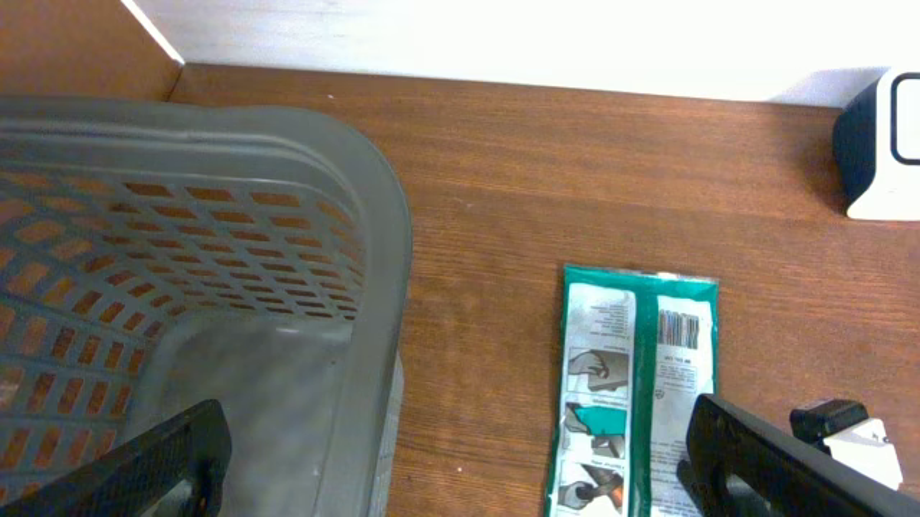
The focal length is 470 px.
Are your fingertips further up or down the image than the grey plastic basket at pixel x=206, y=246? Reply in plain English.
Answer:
The fingertips are further down in the image.
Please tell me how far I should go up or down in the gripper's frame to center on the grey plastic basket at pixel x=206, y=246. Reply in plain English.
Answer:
You'd move 0.058 m down.
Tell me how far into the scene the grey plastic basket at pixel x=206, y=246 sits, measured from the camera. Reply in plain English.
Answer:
Somewhere near 0.315 m.
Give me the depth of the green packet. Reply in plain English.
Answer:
Depth: 0.424 m.
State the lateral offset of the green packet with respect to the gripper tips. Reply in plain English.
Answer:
From here, 0.163 m to the right.
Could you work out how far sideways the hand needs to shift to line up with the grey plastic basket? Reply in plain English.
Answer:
Maybe 0.173 m to the left.
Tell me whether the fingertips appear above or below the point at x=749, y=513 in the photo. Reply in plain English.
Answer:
The fingertips appear above the point at x=749, y=513 in the photo.
